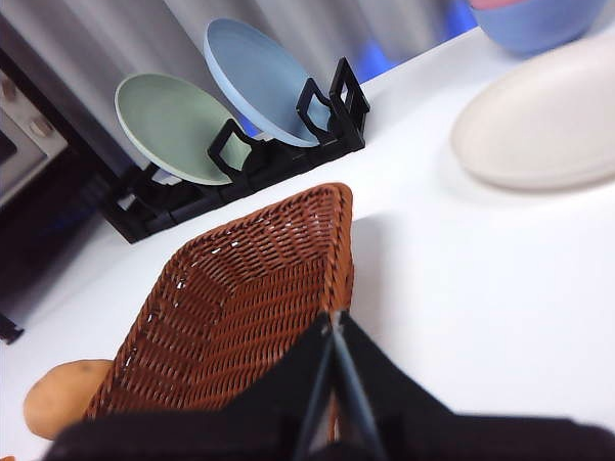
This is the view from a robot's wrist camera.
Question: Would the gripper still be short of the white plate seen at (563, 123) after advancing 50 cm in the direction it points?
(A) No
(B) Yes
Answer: (A)

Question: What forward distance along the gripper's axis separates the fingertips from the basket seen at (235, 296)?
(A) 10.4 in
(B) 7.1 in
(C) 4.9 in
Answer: (A)

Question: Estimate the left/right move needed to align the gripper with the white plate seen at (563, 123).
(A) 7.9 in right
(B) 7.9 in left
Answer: (A)

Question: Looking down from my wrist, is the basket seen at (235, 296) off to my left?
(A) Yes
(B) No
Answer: (A)

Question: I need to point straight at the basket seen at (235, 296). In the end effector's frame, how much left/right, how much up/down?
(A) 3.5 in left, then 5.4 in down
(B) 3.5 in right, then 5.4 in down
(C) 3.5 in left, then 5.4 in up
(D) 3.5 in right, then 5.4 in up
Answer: (A)

